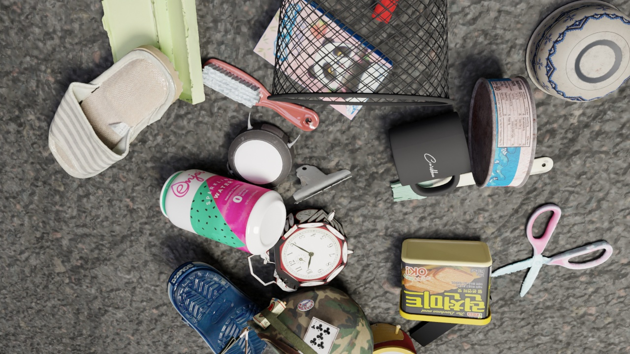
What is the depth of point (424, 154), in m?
0.55
